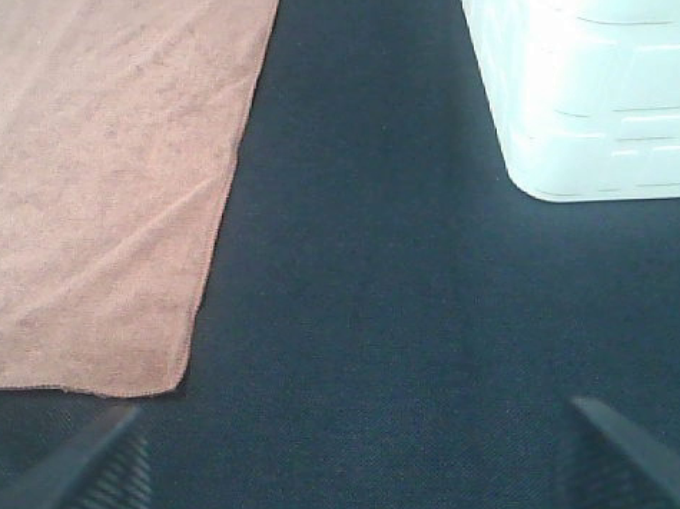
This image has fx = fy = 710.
[request] What is the fingertip distance to the white box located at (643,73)? Give it in cm. Answer in a sentence.
[reply] The white box sits 34.9 cm from the gripper's fingertips.
